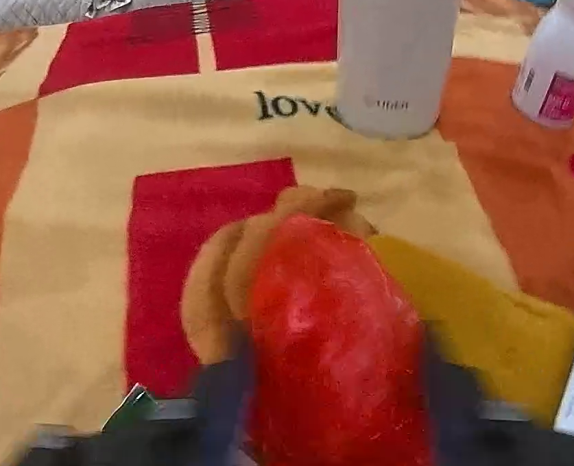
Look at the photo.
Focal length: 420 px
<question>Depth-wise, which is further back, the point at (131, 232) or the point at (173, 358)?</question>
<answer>the point at (131, 232)</answer>
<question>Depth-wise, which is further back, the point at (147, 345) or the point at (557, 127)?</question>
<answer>the point at (557, 127)</answer>
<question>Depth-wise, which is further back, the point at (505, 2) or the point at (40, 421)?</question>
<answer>the point at (505, 2)</answer>
